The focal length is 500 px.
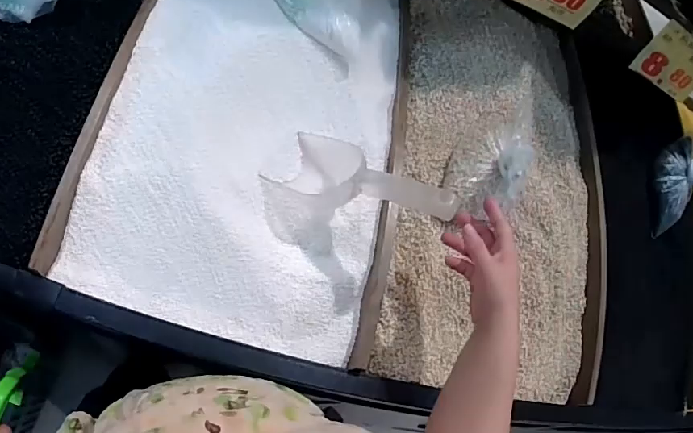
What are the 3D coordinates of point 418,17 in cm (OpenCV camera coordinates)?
(14.9, -35.0, 85.2)

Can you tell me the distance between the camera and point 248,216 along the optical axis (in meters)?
0.59

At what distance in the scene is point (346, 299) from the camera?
24.31 inches

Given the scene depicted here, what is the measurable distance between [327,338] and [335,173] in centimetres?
21.2

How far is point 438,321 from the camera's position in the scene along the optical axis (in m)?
0.67

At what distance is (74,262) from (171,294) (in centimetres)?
12.6

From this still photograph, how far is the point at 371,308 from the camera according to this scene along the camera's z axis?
1.976 ft

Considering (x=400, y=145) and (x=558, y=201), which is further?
(x=558, y=201)

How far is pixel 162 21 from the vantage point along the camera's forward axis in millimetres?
643

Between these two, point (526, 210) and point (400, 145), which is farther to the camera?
point (526, 210)

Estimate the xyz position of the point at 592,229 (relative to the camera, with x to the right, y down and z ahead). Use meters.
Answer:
(0.444, 0.035, 0.797)

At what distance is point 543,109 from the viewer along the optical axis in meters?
0.81

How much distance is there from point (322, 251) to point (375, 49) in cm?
31.5

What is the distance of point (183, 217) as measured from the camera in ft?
1.83

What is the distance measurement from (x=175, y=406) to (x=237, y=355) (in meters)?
0.16

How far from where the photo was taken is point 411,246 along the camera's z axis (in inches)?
26.68

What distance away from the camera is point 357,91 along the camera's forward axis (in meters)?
0.69

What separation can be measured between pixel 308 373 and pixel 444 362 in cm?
20.3

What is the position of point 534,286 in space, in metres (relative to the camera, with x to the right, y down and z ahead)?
(0.304, 0.113, 0.737)

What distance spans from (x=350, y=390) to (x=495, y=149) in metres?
0.38

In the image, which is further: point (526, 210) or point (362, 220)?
point (526, 210)
